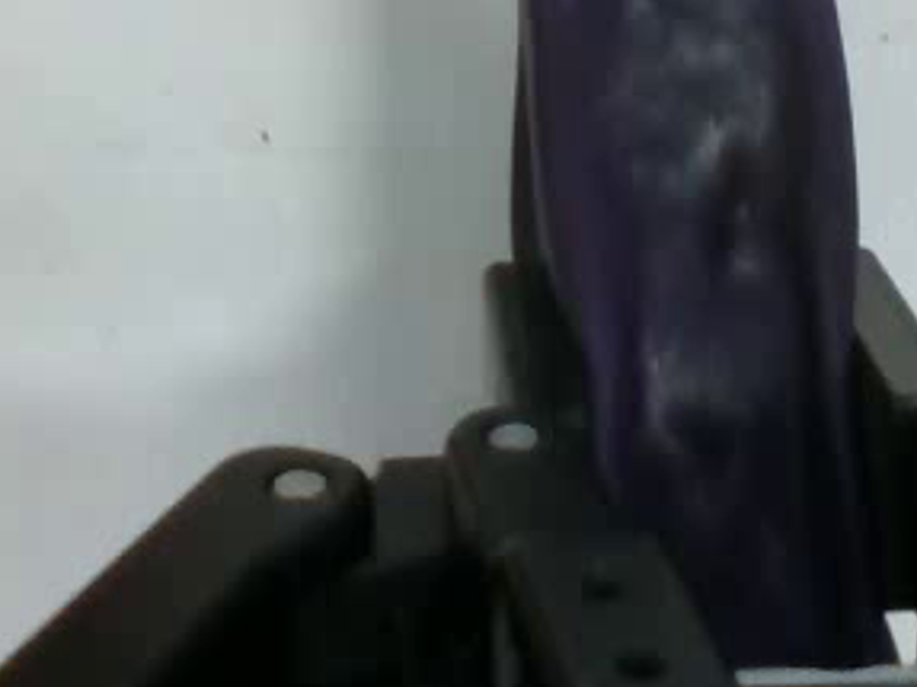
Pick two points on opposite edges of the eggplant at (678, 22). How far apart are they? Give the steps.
Real span ~ 2.7 cm
Endpoints: (522, 34), (835, 11)
Apparent span = sqrt((835 - 522)**2 + (34 - 11)**2) = 314 px
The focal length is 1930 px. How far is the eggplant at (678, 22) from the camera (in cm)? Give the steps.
Distance = focal length * real span / apparent span = 1930 * 2.7 / 314 = 16.6 cm
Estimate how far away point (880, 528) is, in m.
0.161
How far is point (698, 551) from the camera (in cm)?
15.5
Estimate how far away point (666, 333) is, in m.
0.160
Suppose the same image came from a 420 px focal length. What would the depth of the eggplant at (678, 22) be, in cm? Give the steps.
Distance = focal length * real span / apparent span = 420 * 2.7 / 314 = 3.6 cm
